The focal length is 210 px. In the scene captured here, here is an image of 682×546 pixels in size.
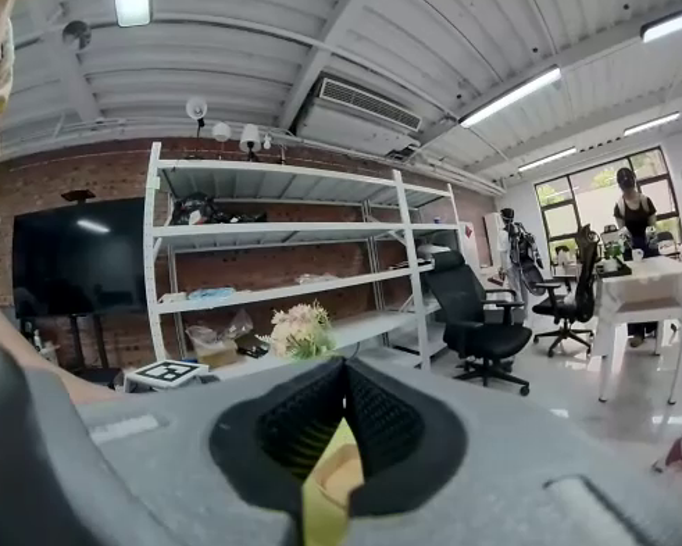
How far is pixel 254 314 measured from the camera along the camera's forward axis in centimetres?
189.8

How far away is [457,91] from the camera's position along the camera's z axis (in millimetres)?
1811

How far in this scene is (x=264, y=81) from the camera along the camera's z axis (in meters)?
1.532

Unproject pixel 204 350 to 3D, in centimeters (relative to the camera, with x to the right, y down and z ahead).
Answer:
(-78.6, 46.6, 107.1)

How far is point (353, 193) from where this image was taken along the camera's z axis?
2178 mm

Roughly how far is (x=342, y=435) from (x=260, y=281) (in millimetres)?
1738

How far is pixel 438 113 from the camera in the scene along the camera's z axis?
2279 mm

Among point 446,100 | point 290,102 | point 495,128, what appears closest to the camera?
point 290,102

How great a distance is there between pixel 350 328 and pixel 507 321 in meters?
1.395

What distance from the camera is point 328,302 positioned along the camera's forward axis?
2.315m

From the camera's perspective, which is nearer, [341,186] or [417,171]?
[341,186]

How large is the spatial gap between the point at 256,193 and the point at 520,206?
658.0 centimetres

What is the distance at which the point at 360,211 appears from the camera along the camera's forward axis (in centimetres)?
258.7

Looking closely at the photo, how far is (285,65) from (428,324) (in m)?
3.638

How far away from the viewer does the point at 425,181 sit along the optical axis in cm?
349.2

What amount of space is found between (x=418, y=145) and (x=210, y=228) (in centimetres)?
303.7

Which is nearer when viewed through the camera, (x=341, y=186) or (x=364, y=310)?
(x=341, y=186)

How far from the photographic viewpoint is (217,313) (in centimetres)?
174.6

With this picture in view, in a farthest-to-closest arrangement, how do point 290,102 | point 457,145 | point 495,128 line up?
point 457,145 > point 495,128 > point 290,102

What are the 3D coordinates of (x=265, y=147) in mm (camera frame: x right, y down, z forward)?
(-570, -937, 1370)

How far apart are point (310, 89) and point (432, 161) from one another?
7.224ft

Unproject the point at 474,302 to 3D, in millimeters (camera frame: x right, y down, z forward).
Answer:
(1197, 279, 1710)

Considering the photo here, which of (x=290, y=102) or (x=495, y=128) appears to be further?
(x=495, y=128)
